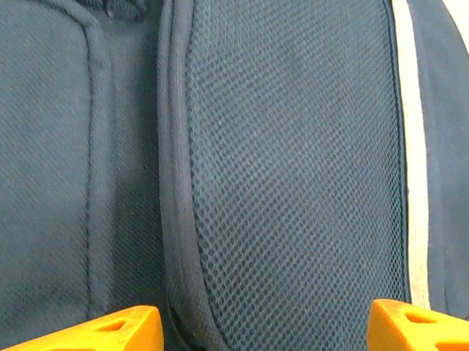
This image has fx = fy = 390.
horizontal and vertical end effector correction for the grey reflective strip at [406, 46] - 5.8 centimeters to the right, 5.2 centimeters up.
the grey reflective strip at [406, 46] depth from viewpoint - 16.2 centimeters.
